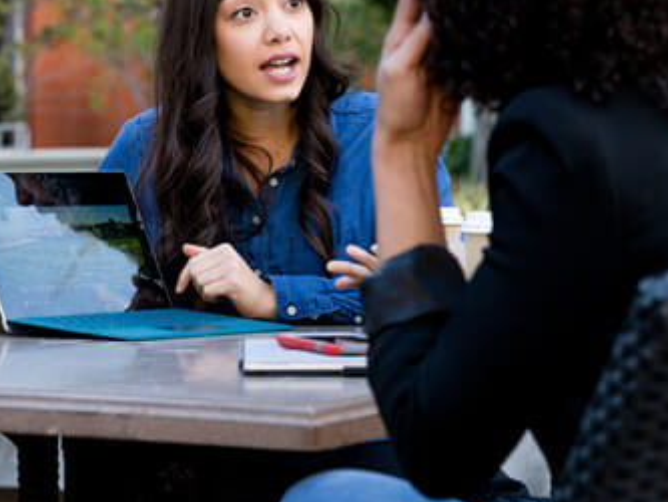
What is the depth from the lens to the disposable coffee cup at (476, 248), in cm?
263.1
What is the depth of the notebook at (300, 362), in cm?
203.9
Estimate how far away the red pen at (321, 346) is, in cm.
220.5
